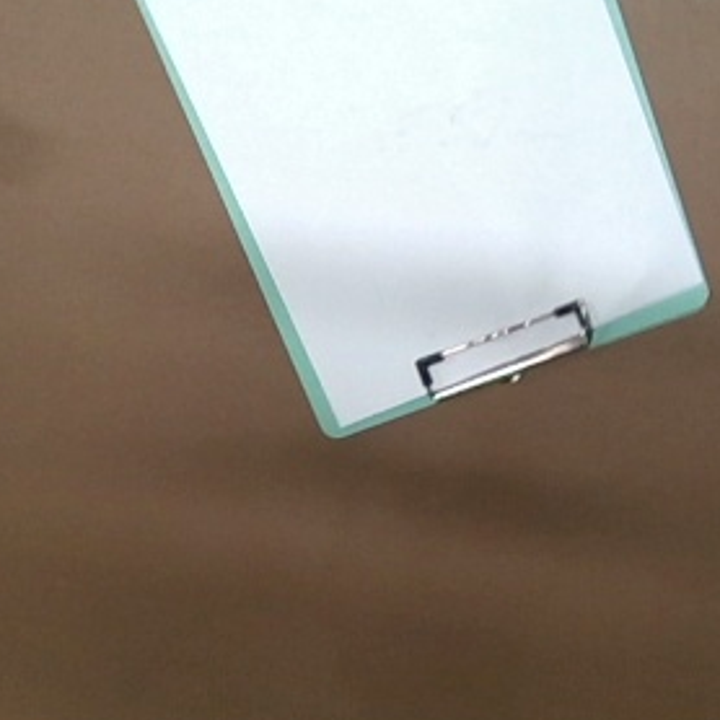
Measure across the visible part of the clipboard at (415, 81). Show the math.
Real size ≈ 22.1 cm
Edges: (207, 158), (618, 8)
Size in pixels = √((618 - 207)² + (158 - 8)²) = 438 px
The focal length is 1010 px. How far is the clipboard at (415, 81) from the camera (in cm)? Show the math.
Distance from the camera = focal length · real size / size in pixels = 1010 · 22.1 / 438 = 51.0 cm
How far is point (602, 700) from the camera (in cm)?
60.7
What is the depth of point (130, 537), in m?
0.61
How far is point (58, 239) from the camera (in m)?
0.56
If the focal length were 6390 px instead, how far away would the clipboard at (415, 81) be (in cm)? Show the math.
Distance from the camera = focal length · real size / size in pixels = 6390 · 22.1 / 438 = 322.4 cm
